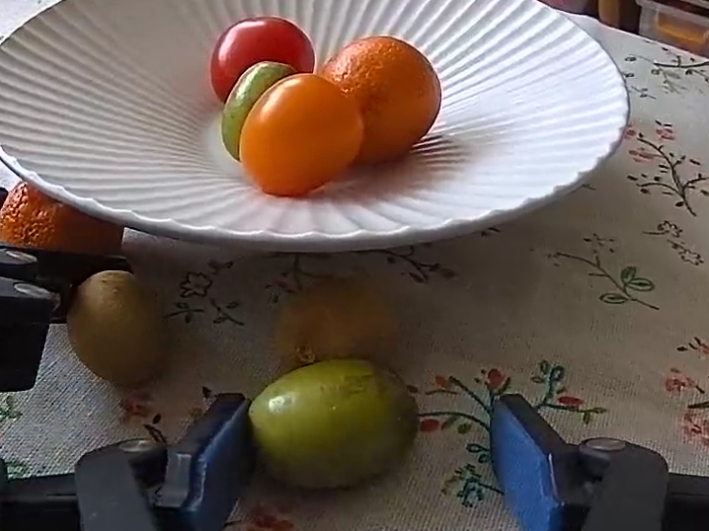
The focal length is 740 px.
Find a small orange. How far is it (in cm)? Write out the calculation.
Pixel: (395, 89)
Edge pixels: (364, 39), (410, 148)
Apparent span = √((410 - 364)² + (148 - 39)²) = 118 px
True span ≈ 3.7 cm
Depth = focal length · true span / apparent span = 740 · 3.7 / 118 = 23.2 cm
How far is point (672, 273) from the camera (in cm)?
21.4
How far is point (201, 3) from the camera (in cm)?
29.1
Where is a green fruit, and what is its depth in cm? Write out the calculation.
Pixel: (335, 422)
Edge pixels: (321, 363), (350, 484)
Apparent span = √((350 - 321)² + (484 - 363)²) = 124 px
True span ≈ 2.6 cm
Depth = focal length · true span / apparent span = 740 · 2.6 / 124 = 15.5 cm
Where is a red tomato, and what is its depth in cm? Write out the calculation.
Pixel: (258, 39)
Edge pixels: (210, 69), (307, 35)
Apparent span = √((307 - 210)² + (69 - 35)²) = 103 px
True span ≈ 3.6 cm
Depth = focal length · true span / apparent span = 740 · 3.6 / 103 = 25.9 cm
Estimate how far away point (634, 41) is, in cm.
35.3
